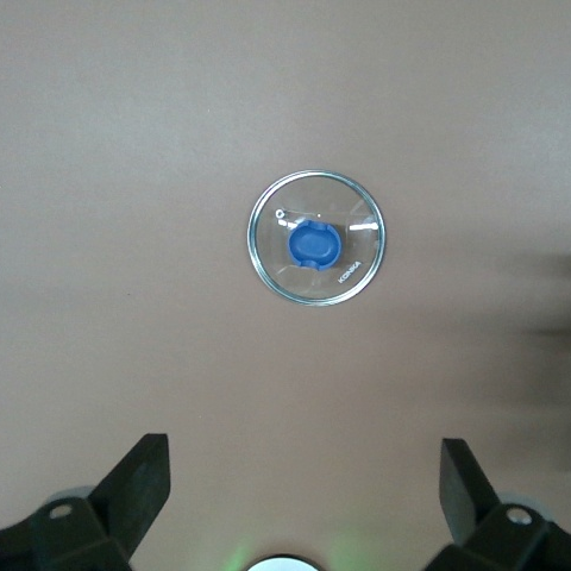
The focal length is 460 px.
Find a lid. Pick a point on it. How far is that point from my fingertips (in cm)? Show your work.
Where the fingertips would meet: pixel (305, 464), depth ≈ 16.4 cm
Lid: pixel (315, 225), depth ≈ 52.6 cm
Forward = object depth − fingertip depth = 52.6 − 16.4 = 36.2 cm
Right of the fingertips ≈ -1.1 cm
Down from the fingertips ≈ -13.6 cm
Straight-line distance = √(forward² + right² + down²) = √(36.2² + (-1.1)² + (-13.6)²) = 38.7 cm
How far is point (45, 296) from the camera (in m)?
0.607
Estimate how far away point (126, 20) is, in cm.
53.1
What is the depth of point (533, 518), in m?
0.104
